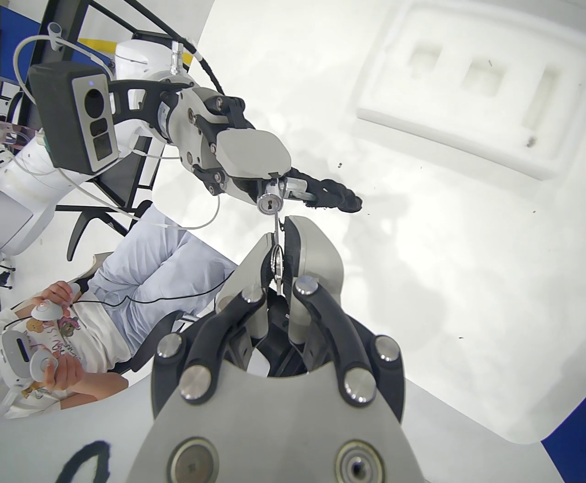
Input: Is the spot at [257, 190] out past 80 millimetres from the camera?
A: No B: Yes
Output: B: Yes
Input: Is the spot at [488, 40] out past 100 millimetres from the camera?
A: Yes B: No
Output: A: Yes
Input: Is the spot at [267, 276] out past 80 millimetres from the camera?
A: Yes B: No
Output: A: Yes
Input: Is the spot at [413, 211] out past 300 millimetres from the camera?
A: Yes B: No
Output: A: Yes
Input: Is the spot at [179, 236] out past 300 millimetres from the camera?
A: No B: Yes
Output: B: Yes
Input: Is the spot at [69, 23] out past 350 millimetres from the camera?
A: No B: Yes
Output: B: Yes
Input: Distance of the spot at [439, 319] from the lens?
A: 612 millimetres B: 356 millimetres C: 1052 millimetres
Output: B: 356 millimetres
